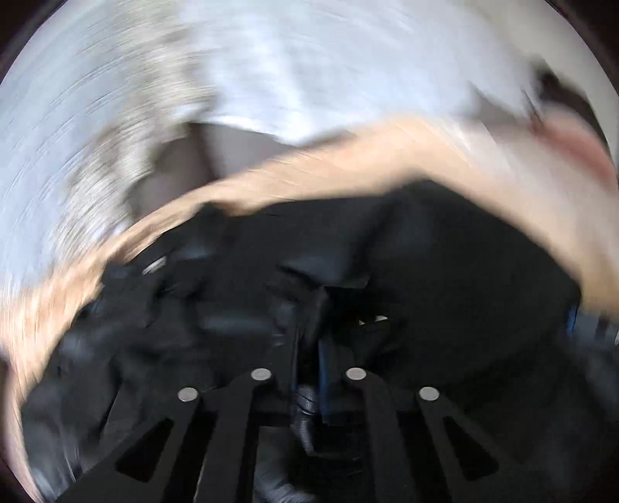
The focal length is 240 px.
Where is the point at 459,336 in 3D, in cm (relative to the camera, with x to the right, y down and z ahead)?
(10.1, 4.8, 12.9)

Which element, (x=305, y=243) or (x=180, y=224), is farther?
(x=180, y=224)

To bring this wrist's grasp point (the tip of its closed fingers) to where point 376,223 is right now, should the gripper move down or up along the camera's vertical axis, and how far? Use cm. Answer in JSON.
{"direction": "up", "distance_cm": 7.2}

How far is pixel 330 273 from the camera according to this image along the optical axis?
0.611 ft

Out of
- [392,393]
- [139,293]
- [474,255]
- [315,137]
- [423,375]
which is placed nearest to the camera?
[392,393]

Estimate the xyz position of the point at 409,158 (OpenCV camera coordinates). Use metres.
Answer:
(0.145, -0.149, 0.291)

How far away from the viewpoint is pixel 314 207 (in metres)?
0.242

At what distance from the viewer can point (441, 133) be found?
0.285 meters

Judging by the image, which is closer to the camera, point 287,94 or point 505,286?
point 505,286

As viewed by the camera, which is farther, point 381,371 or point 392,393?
point 381,371

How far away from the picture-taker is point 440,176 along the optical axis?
0.261 meters

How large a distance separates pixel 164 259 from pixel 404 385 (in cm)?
24.6

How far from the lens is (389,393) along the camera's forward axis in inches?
2.54

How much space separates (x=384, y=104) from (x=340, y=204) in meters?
0.229

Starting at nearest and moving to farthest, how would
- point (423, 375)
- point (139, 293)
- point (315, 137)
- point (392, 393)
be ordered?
1. point (392, 393)
2. point (423, 375)
3. point (139, 293)
4. point (315, 137)

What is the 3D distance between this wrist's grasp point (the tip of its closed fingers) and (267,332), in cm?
4.8

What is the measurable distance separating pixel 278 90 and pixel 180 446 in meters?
0.352

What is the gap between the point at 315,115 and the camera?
0.922 feet

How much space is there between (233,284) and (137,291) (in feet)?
0.345

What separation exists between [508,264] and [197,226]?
302mm

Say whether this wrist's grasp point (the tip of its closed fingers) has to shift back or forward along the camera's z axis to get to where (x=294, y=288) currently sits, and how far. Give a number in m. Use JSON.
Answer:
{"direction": "forward", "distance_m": 0.052}

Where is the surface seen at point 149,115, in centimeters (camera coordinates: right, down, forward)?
(-19.4, -18.4, 20.3)

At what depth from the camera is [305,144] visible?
0.303 meters

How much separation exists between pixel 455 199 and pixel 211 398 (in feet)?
0.830

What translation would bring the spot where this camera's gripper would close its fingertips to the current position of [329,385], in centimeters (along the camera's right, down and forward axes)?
(0.8, 0.6, -5.7)

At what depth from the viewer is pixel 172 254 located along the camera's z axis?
223mm

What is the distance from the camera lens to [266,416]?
6.4cm
